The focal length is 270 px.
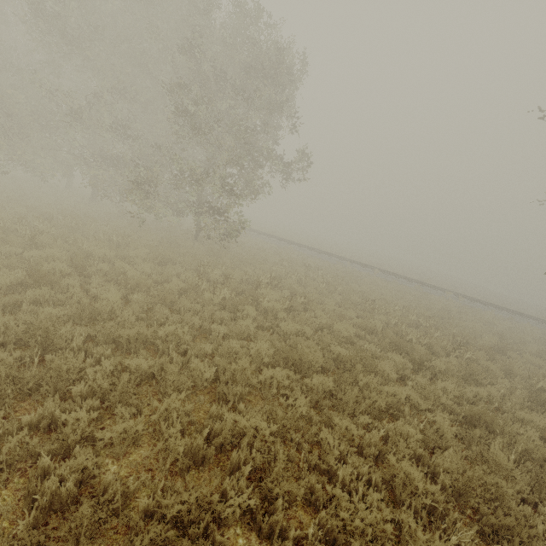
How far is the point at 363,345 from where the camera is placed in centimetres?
857

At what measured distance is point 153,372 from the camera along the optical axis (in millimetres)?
4660

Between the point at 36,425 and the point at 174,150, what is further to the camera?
the point at 174,150

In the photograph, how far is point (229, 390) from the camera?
15.7 feet

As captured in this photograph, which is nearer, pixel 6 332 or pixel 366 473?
pixel 366 473

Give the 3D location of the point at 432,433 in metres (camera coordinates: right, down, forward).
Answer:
(3.23, 3.25, 5.52)

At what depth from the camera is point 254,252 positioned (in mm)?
19016

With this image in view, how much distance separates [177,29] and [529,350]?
80.0 feet

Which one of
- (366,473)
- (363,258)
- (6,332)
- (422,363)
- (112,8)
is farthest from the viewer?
(363,258)

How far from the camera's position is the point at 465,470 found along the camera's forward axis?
4.83 meters

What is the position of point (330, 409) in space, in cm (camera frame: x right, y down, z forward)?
(119, 284, 566)

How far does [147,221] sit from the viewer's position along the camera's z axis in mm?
18859

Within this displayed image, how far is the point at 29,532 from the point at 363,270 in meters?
24.8

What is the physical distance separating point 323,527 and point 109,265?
911 centimetres

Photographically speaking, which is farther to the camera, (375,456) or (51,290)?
(51,290)

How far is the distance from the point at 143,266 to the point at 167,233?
7.96m

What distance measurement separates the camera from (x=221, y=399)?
15.6 feet

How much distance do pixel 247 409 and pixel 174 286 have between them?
494 cm

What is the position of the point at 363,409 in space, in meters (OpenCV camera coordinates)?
(1.80, 2.74, 5.47)

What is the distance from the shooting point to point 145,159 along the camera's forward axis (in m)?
16.4

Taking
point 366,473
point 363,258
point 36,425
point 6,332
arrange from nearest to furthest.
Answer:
point 36,425 < point 366,473 < point 6,332 < point 363,258

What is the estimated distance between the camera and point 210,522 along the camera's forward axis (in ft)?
10.3

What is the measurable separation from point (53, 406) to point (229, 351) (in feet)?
10.4
